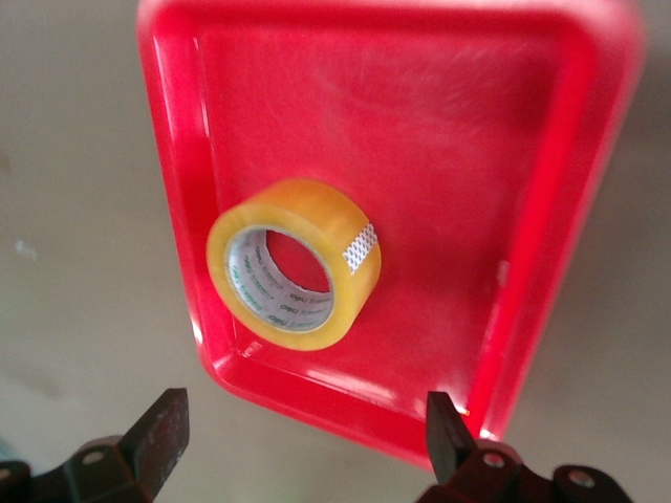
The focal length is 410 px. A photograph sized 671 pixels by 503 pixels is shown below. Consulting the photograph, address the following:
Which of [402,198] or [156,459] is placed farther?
[402,198]

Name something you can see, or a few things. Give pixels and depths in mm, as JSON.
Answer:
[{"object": "tray", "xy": [566, 157], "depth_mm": 197}]

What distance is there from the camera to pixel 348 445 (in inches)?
15.85

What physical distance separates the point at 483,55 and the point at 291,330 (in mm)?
206

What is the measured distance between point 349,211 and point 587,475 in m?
0.20

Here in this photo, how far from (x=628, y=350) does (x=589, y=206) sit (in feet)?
0.32

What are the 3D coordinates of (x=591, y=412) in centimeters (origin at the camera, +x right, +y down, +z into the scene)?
(17.5, 11.0, 27.7)

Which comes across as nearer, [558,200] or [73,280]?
[558,200]

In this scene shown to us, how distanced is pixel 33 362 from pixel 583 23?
772mm

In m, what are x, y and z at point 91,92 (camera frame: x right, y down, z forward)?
(-0.197, -0.128, 0.321)

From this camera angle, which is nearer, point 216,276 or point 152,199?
point 216,276

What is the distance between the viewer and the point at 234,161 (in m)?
0.30

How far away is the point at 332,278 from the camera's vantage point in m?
0.25

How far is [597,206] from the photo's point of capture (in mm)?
217

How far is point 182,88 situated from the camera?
268 mm

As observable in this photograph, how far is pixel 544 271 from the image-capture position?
0.23 metres

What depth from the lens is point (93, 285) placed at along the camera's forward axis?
1.474 feet

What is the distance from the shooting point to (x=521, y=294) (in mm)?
242
